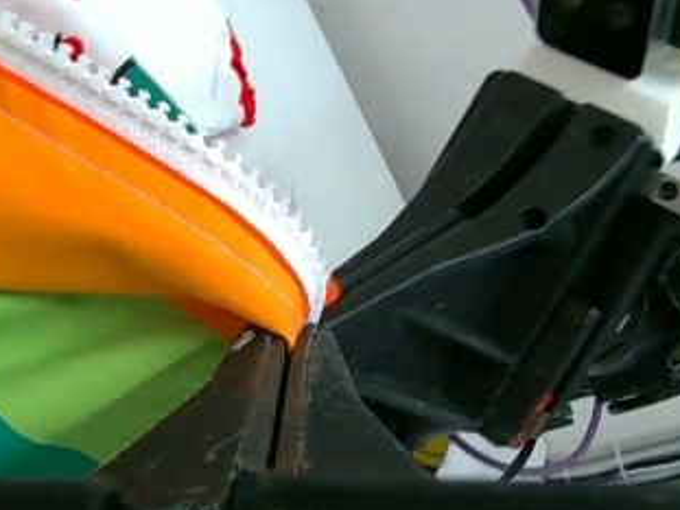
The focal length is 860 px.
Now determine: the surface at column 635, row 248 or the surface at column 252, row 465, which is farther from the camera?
the surface at column 635, row 248
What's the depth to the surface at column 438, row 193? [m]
about 0.248 m
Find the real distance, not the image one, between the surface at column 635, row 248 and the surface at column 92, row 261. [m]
about 0.177 m
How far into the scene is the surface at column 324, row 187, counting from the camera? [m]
about 0.662 m
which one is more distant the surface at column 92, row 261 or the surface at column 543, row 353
the surface at column 543, row 353
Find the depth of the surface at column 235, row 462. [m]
about 0.086 m
